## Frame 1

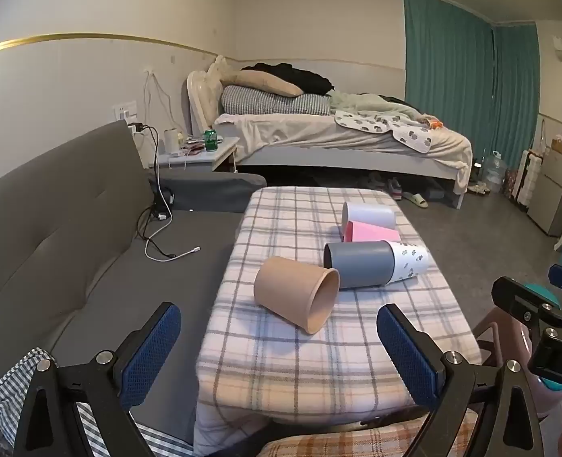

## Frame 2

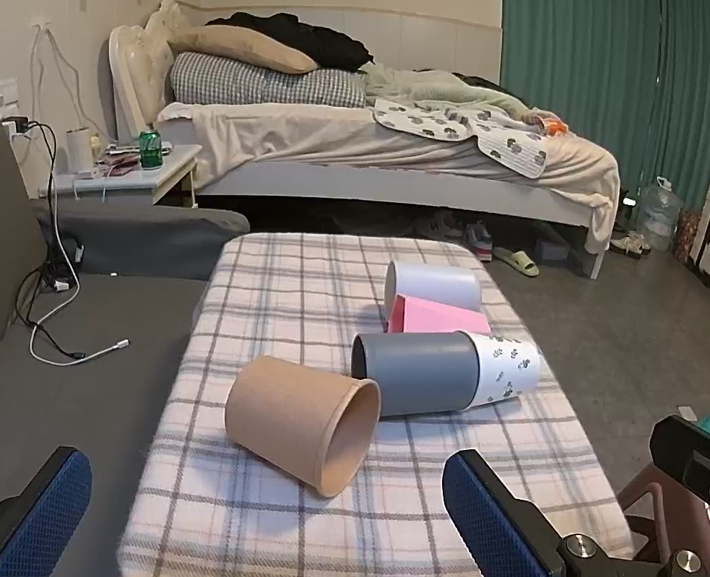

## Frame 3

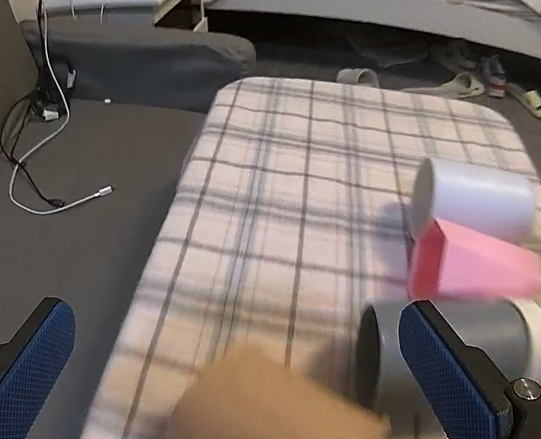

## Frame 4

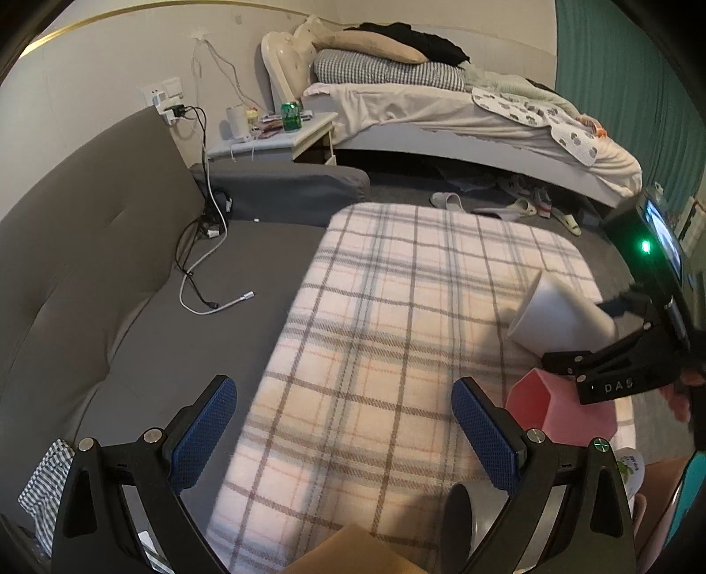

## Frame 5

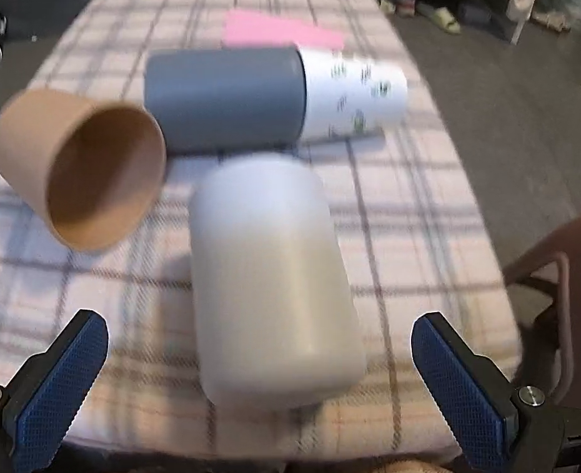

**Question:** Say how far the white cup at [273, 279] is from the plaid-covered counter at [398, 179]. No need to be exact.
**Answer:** Taking depth into account, the white cup at [273, 279] and the plaid-covered counter at [398, 179] are 159 millimeters apart.

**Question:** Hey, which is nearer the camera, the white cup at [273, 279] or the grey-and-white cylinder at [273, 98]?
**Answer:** The nearer to the camera, of the white cup at [273, 279] and the grey-and-white cylinder at [273, 98], is the white cup.

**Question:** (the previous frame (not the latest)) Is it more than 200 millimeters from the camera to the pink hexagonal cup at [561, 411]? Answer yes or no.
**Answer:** No.

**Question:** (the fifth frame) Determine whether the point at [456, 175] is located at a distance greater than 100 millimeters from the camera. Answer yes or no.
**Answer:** Yes.

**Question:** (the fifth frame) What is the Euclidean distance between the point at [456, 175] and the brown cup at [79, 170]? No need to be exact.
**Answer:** The brown cup at [79, 170] lies at a distance from the point at [456, 175] of about 280 millimeters.

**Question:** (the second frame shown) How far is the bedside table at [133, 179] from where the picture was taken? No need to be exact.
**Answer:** Seen from the camera, the bedside table at [133, 179] lies at a depth of 1109 millimeters.

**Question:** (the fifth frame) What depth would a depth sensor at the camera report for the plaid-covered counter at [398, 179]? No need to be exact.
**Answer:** Along the camera's viewing axis, the plaid-covered counter at [398, 179] is 266 millimeters out.

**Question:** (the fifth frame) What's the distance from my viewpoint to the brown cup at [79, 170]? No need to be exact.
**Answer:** Along the camera's viewing axis, the brown cup at [79, 170] is 244 millimeters out.

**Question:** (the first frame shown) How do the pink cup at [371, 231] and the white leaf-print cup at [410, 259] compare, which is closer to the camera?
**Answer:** Out of the pink cup at [371, 231] and the white leaf-print cup at [410, 259], closest to the camera is the white leaf-print cup.

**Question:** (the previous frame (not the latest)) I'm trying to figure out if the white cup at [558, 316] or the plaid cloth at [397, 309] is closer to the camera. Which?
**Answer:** Comparing the white cup at [558, 316] and the plaid cloth at [397, 309], the smaller distance from the camera belongs to the white cup.

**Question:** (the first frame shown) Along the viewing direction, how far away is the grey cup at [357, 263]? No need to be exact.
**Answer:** From the lens, the grey cup at [357, 263] is about 343 millimeters away.

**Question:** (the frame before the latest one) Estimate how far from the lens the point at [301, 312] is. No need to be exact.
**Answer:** In camera coordinates, the point at [301, 312] has a depth of 270 millimeters.

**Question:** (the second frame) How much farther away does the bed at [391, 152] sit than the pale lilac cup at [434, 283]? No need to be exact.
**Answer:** The depth of the bed at [391, 152] exceeds that of the pale lilac cup at [434, 283] by 1165 millimeters.

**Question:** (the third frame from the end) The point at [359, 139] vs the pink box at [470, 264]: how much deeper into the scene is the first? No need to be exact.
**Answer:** The extra depth of the point at [359, 139] over the pink box at [470, 264] is 186 millimeters.

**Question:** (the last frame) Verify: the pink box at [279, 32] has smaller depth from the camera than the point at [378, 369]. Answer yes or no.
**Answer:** No.

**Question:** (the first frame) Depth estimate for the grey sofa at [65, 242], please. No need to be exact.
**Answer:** The camera is separated from the grey sofa at [65, 242] by 532 millimeters.

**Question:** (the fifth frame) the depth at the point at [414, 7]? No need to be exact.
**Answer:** The estimated depth of the point at [414, 7] from the camera is 1489 millimeters.

